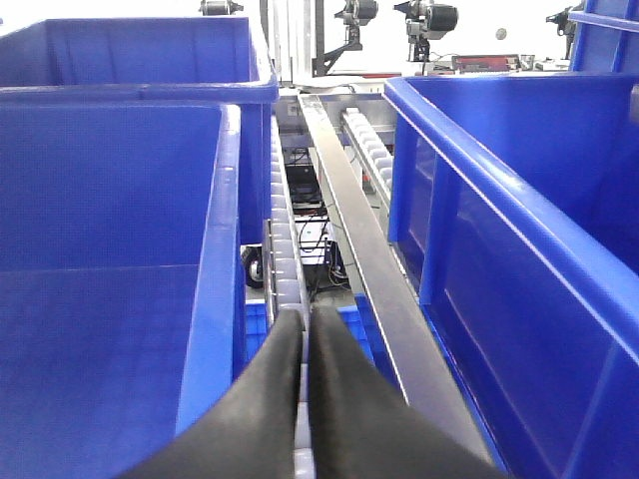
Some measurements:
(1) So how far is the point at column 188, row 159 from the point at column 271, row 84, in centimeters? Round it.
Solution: 10 centimeters
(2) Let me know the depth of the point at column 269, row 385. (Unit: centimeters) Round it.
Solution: 8 centimeters
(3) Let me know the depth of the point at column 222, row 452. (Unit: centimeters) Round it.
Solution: 6 centimeters
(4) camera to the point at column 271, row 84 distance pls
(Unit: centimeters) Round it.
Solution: 44 centimeters
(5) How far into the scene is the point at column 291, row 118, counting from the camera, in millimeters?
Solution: 948 millimeters
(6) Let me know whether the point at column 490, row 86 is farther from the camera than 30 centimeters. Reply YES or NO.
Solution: YES
